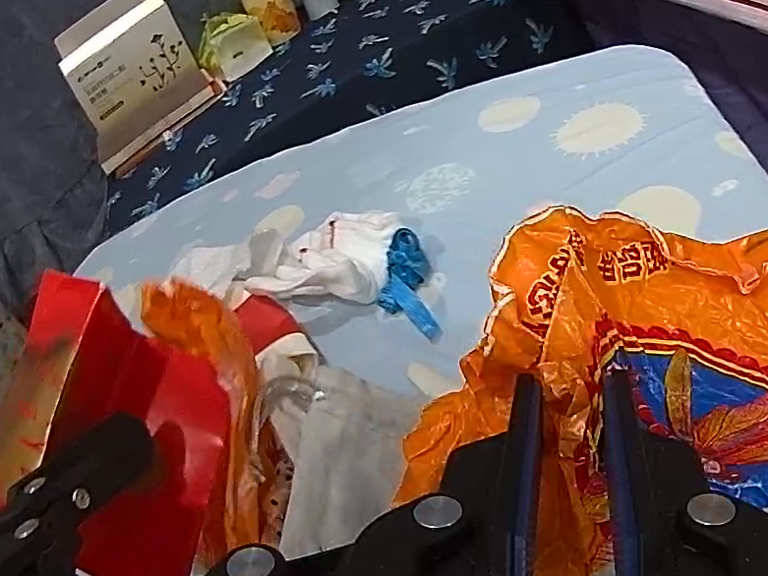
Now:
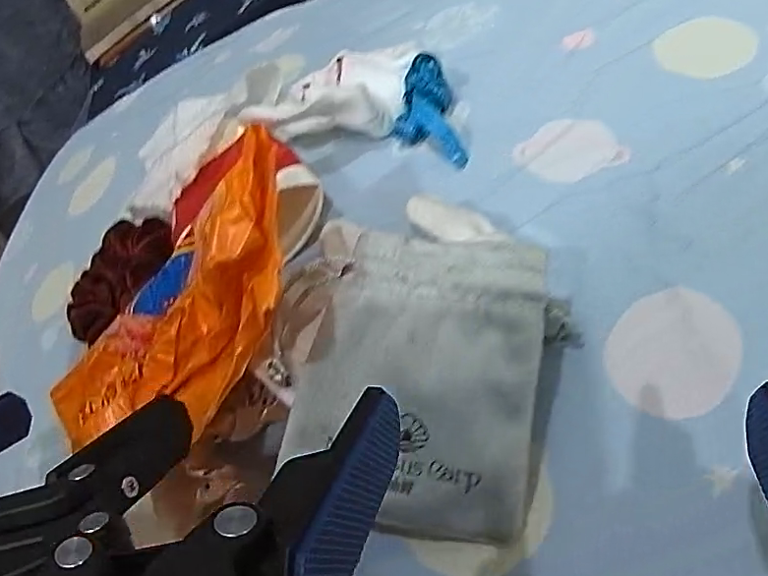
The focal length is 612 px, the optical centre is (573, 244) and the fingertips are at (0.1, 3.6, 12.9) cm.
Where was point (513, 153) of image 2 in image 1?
[483, 326]
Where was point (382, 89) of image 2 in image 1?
[368, 259]
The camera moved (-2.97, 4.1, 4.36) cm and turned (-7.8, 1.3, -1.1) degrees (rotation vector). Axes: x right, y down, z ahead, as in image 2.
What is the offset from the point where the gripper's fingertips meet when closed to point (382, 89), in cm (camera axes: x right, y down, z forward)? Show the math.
Match in image 1: (368, 259)
Lens distortion: too large to triangulate
Depth by eye ~ 30.9 cm
Right of the camera ~ -10.2 cm
Down from the camera ~ -8.3 cm
Offset = (right, down, depth) - fingertips = (-10.2, -8.3, 30.9) - (0.1, 3.6, 12.9) = (-10.3, -11.9, 18.0) cm
Would the fingertips close on that exact spot? no
